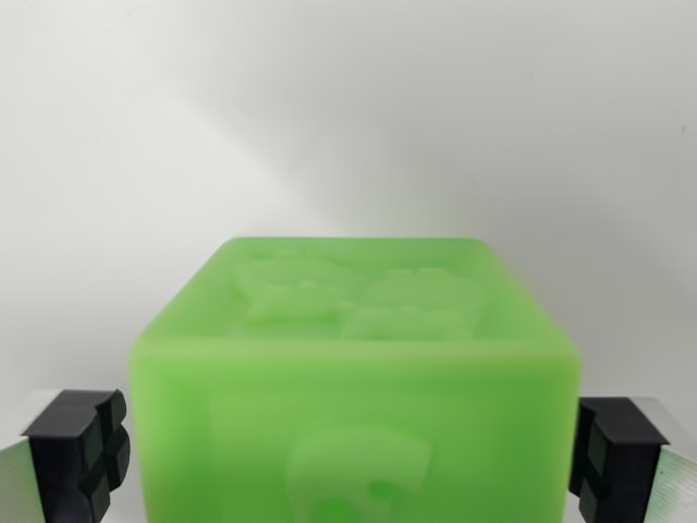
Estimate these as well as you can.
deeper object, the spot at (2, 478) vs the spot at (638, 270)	the spot at (638, 270)
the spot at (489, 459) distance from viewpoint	0.072 metres
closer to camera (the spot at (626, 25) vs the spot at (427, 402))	the spot at (427, 402)
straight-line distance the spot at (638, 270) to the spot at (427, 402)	0.071 metres
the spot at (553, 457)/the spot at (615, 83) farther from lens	the spot at (615, 83)
